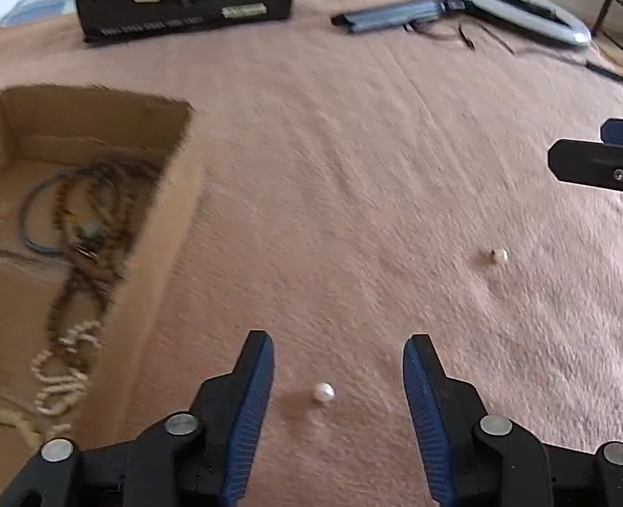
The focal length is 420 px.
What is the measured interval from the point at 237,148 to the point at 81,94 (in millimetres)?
112

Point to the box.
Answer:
(169, 243)

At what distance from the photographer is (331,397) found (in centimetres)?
18.6

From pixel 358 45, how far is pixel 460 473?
16.33 inches

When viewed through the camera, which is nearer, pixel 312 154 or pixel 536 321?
pixel 536 321

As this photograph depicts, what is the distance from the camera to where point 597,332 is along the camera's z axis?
0.216 m

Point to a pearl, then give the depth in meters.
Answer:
(324, 393), 0.187 meters

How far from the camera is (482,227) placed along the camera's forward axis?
0.257m

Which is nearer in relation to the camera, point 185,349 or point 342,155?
point 185,349

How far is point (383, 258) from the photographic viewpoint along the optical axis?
9.29 inches

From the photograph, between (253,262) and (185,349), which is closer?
(185,349)

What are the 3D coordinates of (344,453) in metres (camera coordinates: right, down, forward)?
(0.014, 0.089, 0.174)

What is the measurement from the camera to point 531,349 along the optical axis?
208 millimetres

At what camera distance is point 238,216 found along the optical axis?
247mm

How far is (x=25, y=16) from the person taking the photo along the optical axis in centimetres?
46.3

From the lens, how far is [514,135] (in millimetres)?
324

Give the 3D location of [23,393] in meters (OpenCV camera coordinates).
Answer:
(-0.142, 0.069, 0.165)

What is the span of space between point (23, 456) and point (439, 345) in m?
0.212

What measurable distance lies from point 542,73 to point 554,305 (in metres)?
0.335

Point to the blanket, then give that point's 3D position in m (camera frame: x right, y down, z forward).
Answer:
(368,161), at (0.039, -0.063, 0.285)
